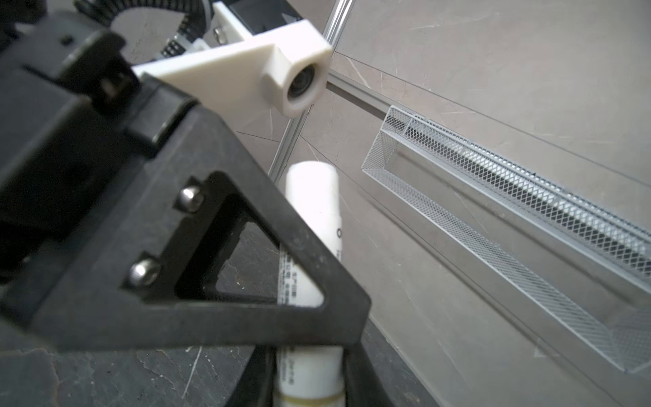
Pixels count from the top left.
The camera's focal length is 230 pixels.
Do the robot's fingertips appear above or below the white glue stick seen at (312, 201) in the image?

In the image, the robot's fingertips are below the white glue stick seen at (312, 201).

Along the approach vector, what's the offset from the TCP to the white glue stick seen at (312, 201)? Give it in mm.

Around 12 millimeters to go.

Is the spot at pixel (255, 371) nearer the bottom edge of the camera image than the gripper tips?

Yes.

